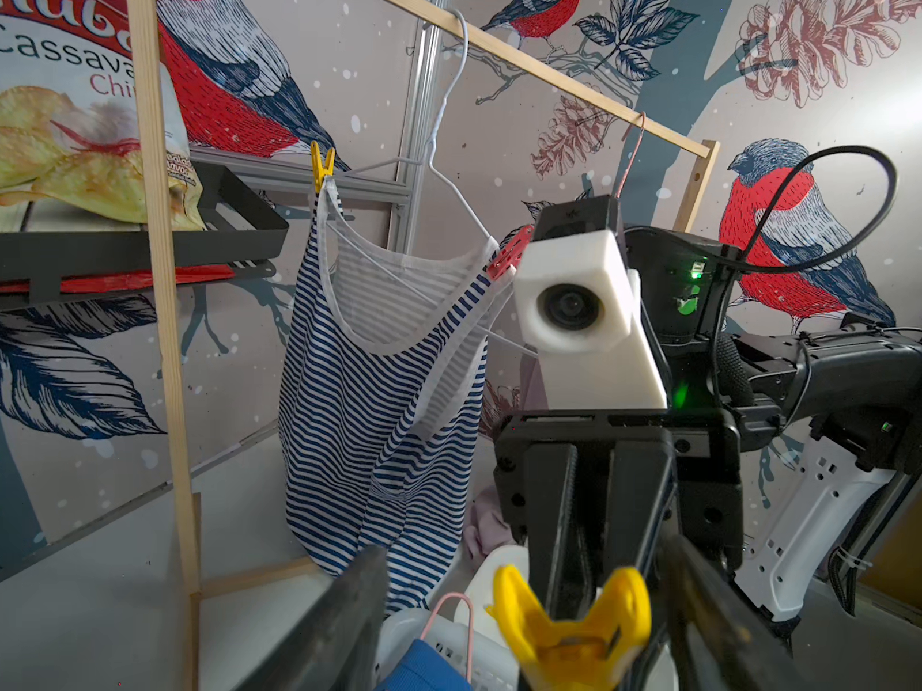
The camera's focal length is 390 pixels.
gripper goes 60 centimetres forward, fingertips past the red clothespin at [498, 267]?
a: Yes b: No
a

Starting at the yellow clothespin at [571, 656] in the picture, would you move down or up to reach the red clothespin at [498, 267]?
a: down b: up
b

Does the red clothespin at [498, 267] have to move farther from or closer to the camera to get to the yellow clothespin at [571, 656]?
a: closer b: farther
a

